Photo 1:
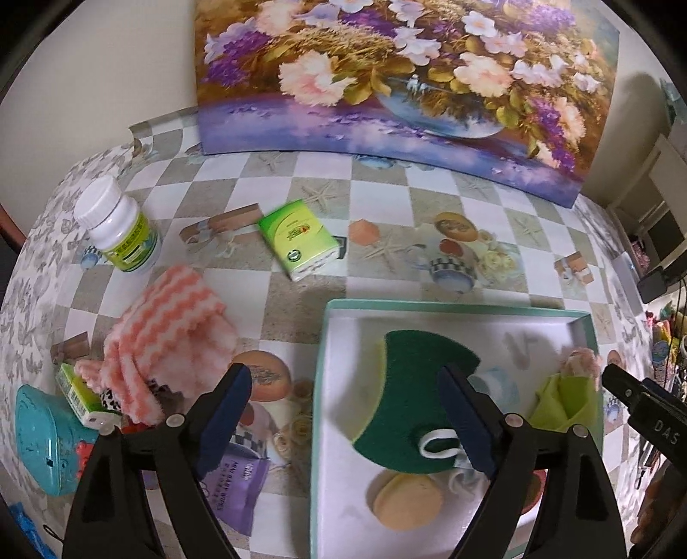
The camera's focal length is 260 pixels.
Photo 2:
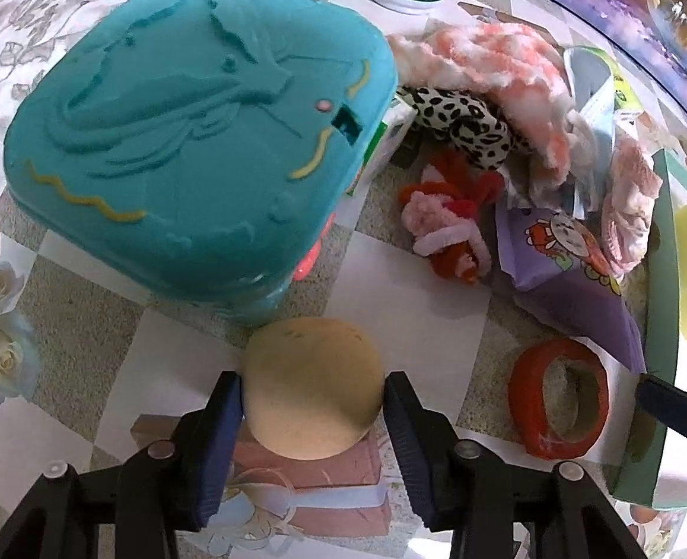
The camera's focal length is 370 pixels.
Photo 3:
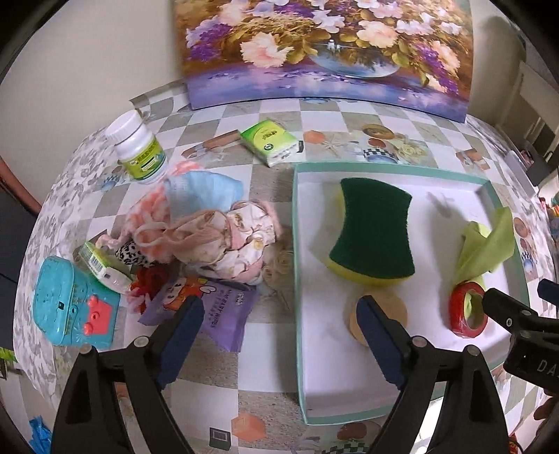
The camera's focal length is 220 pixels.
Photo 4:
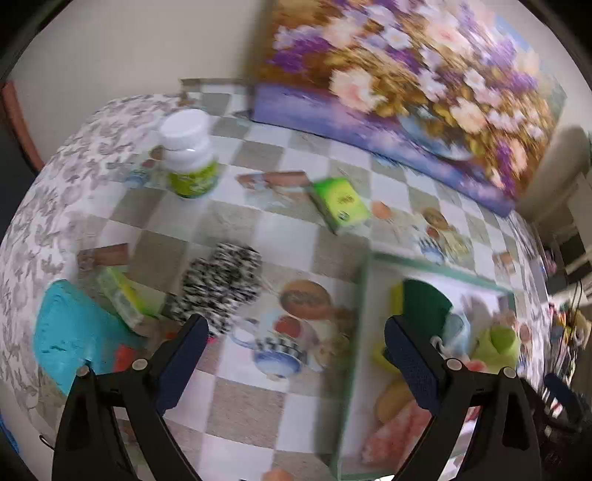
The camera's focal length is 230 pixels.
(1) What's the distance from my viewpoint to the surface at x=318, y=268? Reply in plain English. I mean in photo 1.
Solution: In camera coordinates, the surface at x=318, y=268 has a depth of 9.1 inches.
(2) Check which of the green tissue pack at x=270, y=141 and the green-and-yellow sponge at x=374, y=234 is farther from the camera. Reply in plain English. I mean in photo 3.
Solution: Of the two, the green tissue pack at x=270, y=141 and the green-and-yellow sponge at x=374, y=234, the farther is the green tissue pack.
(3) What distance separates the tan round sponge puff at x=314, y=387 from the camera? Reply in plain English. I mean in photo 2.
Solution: From the lens, the tan round sponge puff at x=314, y=387 is about 4.3 inches away.
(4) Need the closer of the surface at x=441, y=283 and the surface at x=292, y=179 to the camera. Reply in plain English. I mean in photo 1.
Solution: Of the surface at x=441, y=283 and the surface at x=292, y=179, the lower depth value goes to the surface at x=441, y=283.
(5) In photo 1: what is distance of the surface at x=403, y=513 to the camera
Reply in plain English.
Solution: The camera sees the surface at x=403, y=513 at a depth of 5.3 inches.
